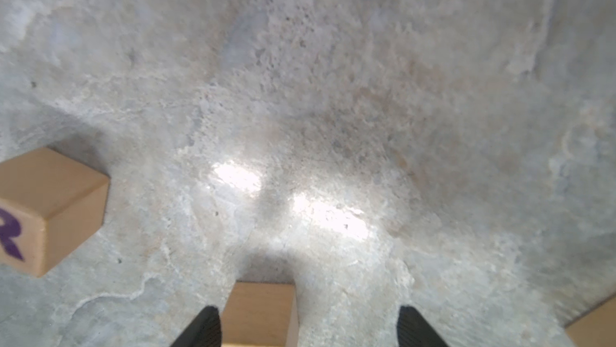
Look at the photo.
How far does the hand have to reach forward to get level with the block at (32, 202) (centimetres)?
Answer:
1.4
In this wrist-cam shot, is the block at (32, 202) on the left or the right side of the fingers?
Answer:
left
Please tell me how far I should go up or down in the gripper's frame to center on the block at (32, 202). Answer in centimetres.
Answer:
up 3.6
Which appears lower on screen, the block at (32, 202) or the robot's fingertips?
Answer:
the robot's fingertips
